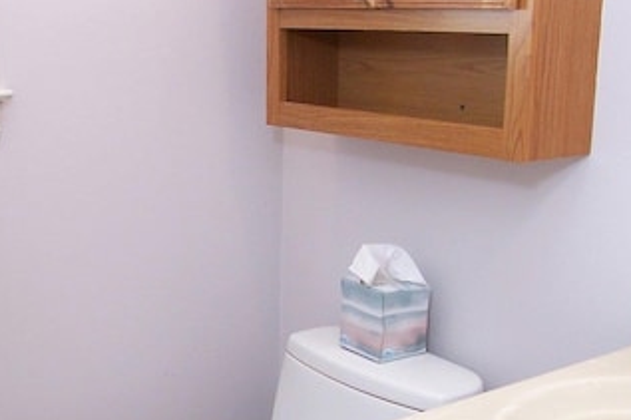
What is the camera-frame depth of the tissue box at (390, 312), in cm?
178.1
